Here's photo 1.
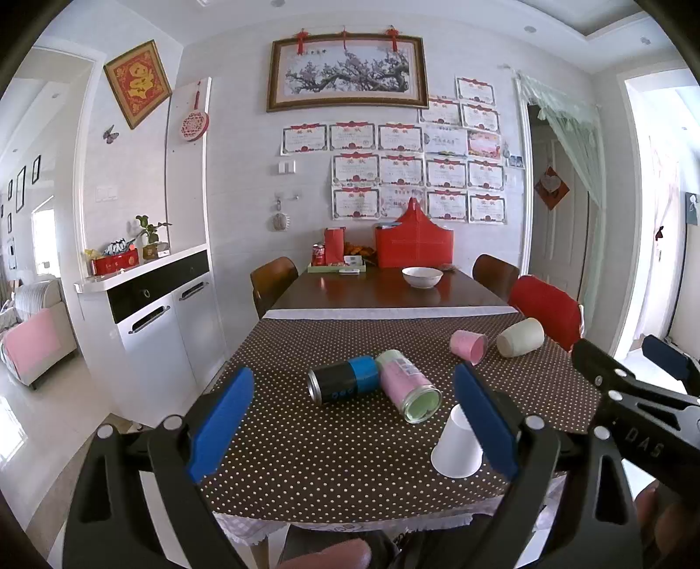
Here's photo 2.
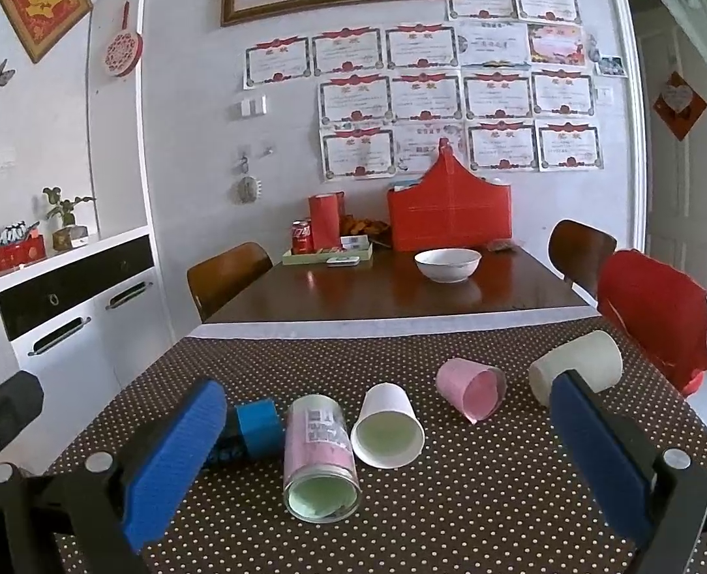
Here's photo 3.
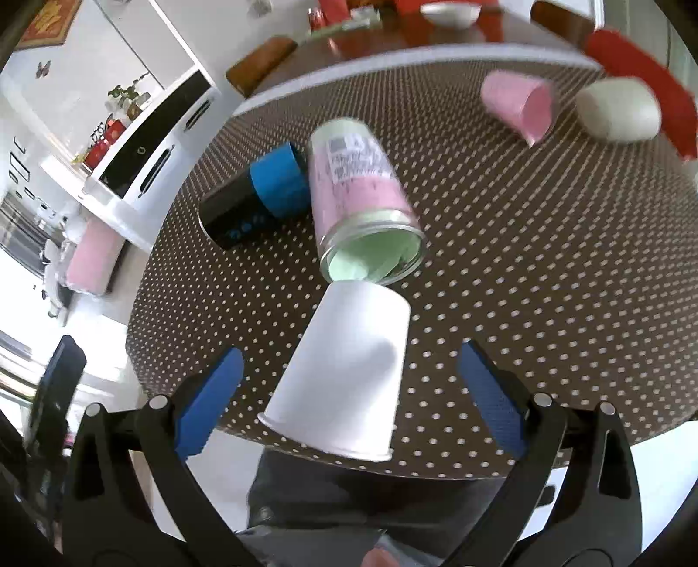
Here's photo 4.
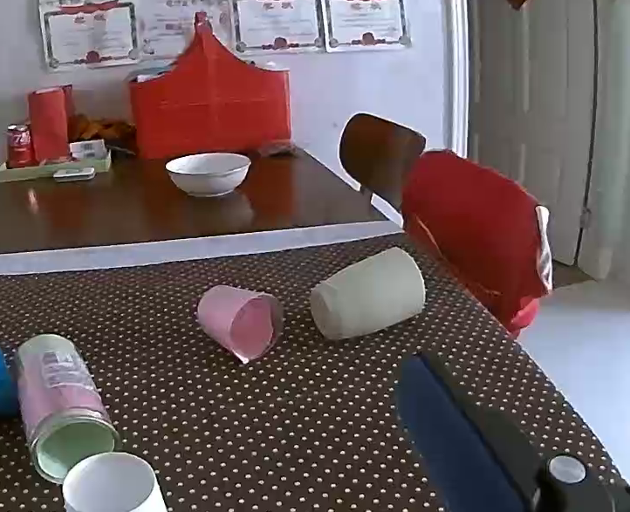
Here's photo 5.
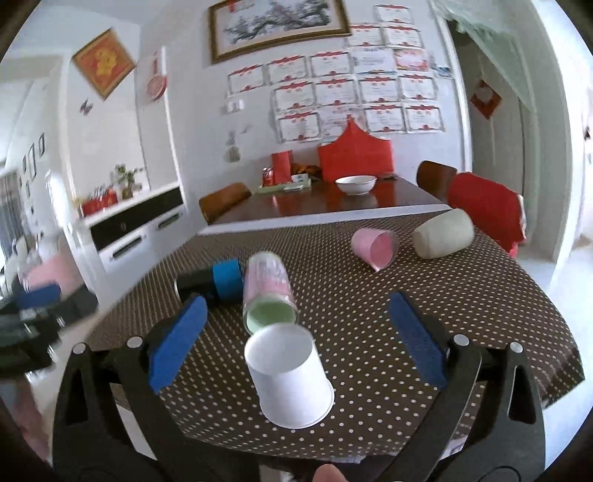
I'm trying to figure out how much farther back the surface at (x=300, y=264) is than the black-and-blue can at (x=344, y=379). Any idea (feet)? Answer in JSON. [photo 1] {"value_ft": 4.0}
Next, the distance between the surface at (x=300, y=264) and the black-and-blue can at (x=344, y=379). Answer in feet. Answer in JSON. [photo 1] {"value_ft": 4.2}
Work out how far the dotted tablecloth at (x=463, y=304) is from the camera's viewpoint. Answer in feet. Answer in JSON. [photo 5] {"value_ft": 0.8}
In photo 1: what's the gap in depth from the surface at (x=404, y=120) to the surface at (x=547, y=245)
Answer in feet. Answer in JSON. {"value_ft": 2.5}
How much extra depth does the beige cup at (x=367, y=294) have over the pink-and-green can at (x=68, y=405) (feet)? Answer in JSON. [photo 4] {"value_ft": 0.6}
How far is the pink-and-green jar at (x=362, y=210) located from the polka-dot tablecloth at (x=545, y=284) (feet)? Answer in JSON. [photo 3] {"value_ft": 0.5}
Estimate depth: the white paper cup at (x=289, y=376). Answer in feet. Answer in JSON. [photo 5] {"value_ft": 0.4}
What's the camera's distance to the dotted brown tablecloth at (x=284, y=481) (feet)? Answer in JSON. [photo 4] {"value_ft": 1.3}
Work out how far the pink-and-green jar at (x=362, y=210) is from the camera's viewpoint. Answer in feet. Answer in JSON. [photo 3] {"value_ft": 0.5}
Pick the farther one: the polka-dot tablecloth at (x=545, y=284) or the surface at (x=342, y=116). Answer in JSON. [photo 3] {"value": "surface at (x=342, y=116)"}
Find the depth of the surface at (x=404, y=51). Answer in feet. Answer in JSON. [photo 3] {"value_ft": 1.3}
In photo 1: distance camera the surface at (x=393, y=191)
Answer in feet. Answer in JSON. {"value_ft": 4.9}
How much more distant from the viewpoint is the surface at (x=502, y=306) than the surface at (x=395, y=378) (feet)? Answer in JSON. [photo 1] {"value_ft": 1.4}
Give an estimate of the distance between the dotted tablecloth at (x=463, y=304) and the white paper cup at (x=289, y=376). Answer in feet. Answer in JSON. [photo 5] {"value_ft": 0.9}
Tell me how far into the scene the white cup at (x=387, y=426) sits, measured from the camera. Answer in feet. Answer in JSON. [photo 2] {"value_ft": 1.3}
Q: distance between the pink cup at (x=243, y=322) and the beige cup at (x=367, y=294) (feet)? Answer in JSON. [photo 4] {"value_ft": 0.4}
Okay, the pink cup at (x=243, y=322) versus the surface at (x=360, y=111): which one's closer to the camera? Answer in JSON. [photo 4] {"value": "pink cup at (x=243, y=322)"}
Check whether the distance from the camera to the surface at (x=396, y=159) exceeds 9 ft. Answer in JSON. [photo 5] {"value": false}
